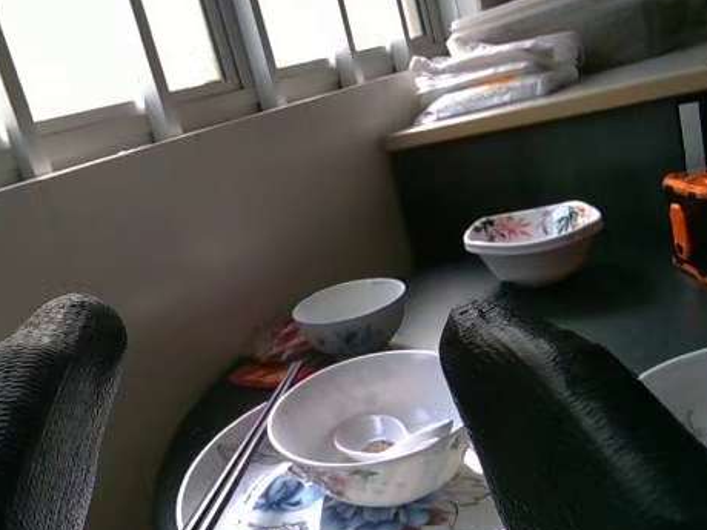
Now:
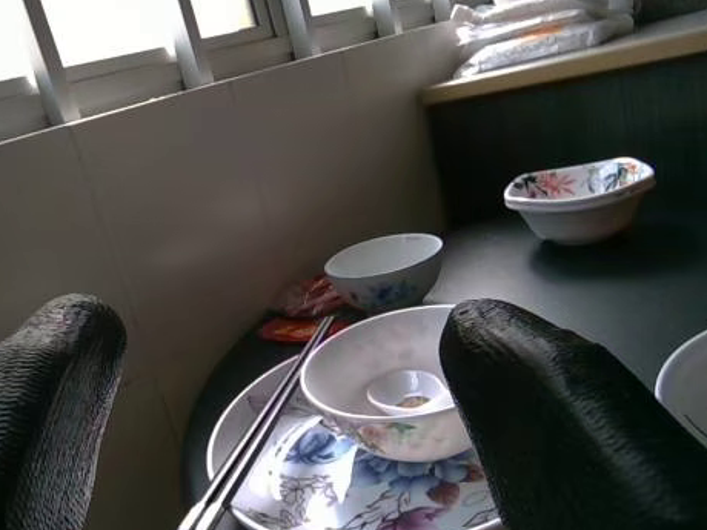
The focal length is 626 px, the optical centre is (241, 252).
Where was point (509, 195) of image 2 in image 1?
[469, 239]
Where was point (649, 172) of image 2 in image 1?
[597, 215]
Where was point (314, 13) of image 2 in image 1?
[279, 65]
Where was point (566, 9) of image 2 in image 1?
[515, 62]
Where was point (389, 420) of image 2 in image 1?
[353, 467]
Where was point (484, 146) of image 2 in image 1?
[445, 191]
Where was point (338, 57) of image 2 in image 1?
[303, 108]
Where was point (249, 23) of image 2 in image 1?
[216, 76]
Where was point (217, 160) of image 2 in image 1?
[186, 210]
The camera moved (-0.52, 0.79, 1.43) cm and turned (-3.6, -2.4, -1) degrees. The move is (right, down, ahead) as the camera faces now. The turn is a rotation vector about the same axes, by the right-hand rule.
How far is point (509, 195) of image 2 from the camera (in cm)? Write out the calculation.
Match in image 1: (469, 239)
Lens distortion: small
Without the rotation = (469, 239) rotated by (3.6, 2.4, 1) degrees = (500, 203)
Shift in x = 500 − 509 = -9 px, too small to triangulate
Depth ≈ 63.6 cm
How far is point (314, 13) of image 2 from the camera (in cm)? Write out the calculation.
Match in image 1: (279, 65)
Lens distortion: small
Without the rotation = (279, 65) rotated by (3.6, 2.4, 1) degrees = (310, 21)
Shift in y = 21 − 13 = 8 px, too small to triangulate
Depth ≈ 88.7 cm
